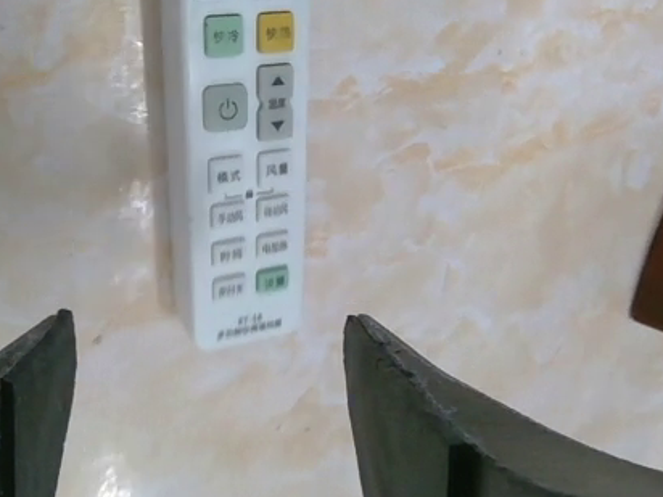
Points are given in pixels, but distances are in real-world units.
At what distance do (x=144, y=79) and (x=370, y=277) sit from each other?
0.107m

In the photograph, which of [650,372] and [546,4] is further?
[650,372]

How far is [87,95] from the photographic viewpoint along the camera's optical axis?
0.176 metres

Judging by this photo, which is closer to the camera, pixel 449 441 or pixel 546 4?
pixel 449 441

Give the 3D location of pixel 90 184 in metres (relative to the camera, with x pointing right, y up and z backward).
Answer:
(-0.067, 0.018, -0.185)

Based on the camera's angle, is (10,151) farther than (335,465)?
No

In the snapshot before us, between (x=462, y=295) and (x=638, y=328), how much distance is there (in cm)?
11.0

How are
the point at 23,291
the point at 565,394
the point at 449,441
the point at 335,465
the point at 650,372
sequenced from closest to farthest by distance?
the point at 449,441 < the point at 23,291 < the point at 335,465 < the point at 565,394 < the point at 650,372

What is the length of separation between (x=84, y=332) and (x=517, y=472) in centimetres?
15.6

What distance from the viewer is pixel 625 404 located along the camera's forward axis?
1.169 feet

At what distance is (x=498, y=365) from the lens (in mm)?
300

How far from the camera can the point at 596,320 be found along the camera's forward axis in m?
0.321

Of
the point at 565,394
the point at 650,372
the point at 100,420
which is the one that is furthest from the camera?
the point at 650,372

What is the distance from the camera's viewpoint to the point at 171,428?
229 mm

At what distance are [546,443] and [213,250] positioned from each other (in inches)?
4.73

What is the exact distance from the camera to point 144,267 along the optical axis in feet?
0.665

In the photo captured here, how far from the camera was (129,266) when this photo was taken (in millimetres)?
200

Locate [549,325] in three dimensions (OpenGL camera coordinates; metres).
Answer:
(0.089, -0.032, -0.307)

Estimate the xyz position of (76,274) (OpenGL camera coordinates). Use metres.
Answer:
(-0.074, -0.007, -0.193)

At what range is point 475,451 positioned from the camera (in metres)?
0.083

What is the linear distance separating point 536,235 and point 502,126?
51 millimetres

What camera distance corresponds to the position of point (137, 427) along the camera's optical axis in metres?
0.222

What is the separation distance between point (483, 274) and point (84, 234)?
153 mm
